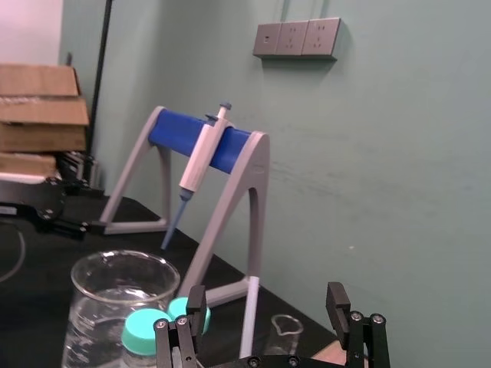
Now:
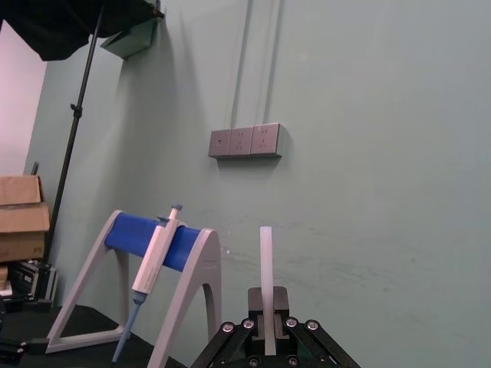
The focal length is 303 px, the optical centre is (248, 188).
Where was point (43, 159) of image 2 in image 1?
[76, 49]
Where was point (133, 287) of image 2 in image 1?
[181, 184]
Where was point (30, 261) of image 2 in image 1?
[73, 153]
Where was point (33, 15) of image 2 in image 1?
out of view
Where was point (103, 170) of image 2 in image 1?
[139, 65]
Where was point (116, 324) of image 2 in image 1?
[159, 217]
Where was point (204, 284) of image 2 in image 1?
[250, 189]
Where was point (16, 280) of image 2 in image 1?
[63, 169]
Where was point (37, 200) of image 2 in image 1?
[75, 93]
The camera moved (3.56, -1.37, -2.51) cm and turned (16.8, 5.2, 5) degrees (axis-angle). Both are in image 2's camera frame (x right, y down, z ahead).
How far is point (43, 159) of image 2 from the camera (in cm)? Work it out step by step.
In image 1: (76, 49)
Lens distortion: small
Without the rotation = (76, 49) rotated by (-16.8, -5.2, -5) degrees = (46, 157)
Shift in x = 46 - 43 = 3 px, too small to triangulate
Depth by eye ≈ 206.3 cm
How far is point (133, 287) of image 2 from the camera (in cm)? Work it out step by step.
In image 1: (181, 184)
Lens distortion: small
Without the rotation = (181, 184) rotated by (-16.8, -5.2, -5) degrees = (152, 284)
Shift in x = 152 - 133 = 19 px
Pixels from centre = 152 - 248 = -96 px
Depth = (focal length · move right - pixels from centre · move ahead) / shift = (303 · 3.56 - (-96) · (-2.51)) / 19 = (1078.68 - 240.96) / 19 = 837.72 / 19 = 44.1 cm
